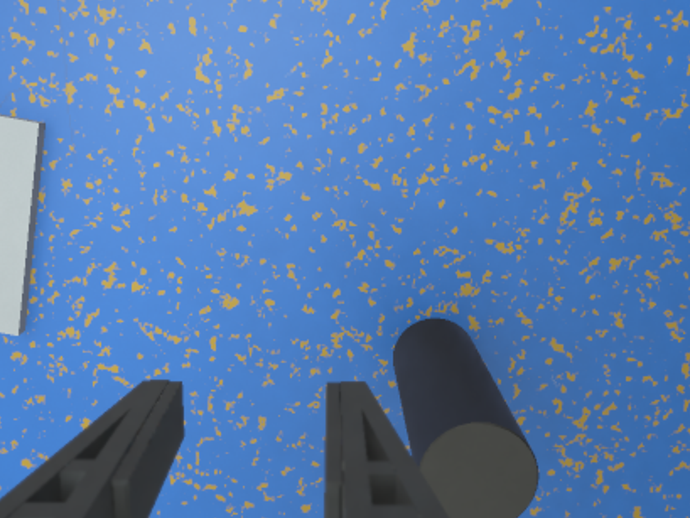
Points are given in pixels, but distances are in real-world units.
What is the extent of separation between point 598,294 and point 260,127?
0.109 m

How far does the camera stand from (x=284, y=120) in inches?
7.88

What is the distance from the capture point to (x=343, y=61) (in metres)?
0.197

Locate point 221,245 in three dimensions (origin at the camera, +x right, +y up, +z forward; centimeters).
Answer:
(-3.6, 0.4, 20.8)

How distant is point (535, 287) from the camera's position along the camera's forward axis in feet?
0.693

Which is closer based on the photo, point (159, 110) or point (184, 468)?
point (159, 110)

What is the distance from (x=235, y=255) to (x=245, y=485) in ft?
0.241

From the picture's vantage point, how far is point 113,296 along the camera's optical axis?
0.211 m

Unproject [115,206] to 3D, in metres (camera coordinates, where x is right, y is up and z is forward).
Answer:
(-0.066, 0.015, 0.205)

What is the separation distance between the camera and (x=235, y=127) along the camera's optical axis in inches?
7.89

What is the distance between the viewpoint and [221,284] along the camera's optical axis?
8.28 inches

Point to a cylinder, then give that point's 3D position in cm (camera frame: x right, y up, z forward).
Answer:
[463, 427], at (2.4, -3.4, 14.5)

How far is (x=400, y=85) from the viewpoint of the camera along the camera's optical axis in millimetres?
198

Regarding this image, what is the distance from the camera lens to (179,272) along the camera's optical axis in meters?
0.209

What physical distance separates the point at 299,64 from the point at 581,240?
0.309ft

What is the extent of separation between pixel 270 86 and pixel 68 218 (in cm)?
7.0
